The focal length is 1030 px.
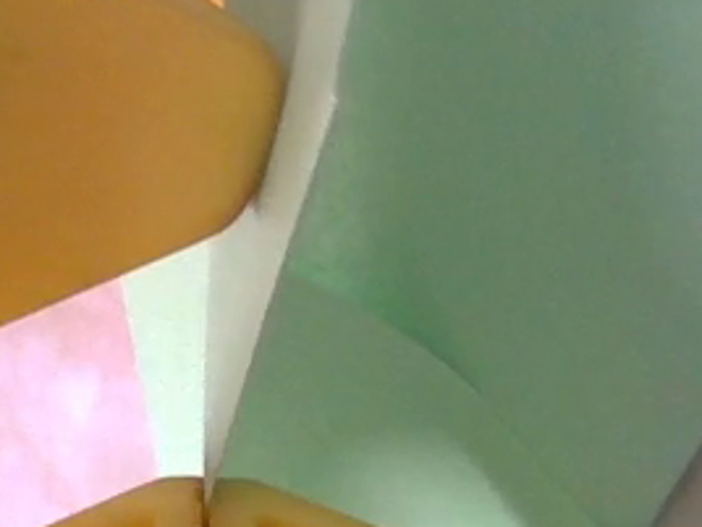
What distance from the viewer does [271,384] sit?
0.411 ft

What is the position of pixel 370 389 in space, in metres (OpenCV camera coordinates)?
(0.002, 0.013, 0.116)

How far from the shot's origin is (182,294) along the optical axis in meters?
0.138

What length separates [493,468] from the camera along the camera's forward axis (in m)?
0.107

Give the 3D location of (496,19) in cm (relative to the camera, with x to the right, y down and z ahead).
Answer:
(1.4, -2.4, 10.2)

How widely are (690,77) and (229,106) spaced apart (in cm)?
4.1

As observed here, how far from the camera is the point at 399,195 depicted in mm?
112

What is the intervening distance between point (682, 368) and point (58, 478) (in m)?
0.104

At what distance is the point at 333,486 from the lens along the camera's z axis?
12.0 cm

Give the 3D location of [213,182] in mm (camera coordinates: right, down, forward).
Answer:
(-11, -6, 79)

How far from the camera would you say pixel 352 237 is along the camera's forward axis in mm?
117

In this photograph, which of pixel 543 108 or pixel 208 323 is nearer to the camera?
pixel 543 108

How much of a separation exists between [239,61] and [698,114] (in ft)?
0.133

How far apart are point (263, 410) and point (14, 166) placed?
6.7cm

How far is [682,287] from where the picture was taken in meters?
0.094

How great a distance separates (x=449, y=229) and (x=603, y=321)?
18 millimetres

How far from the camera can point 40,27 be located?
6.1 cm

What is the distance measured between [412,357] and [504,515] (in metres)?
0.018

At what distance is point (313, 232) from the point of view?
0.122 meters

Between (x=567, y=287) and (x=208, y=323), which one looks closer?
(x=567, y=287)
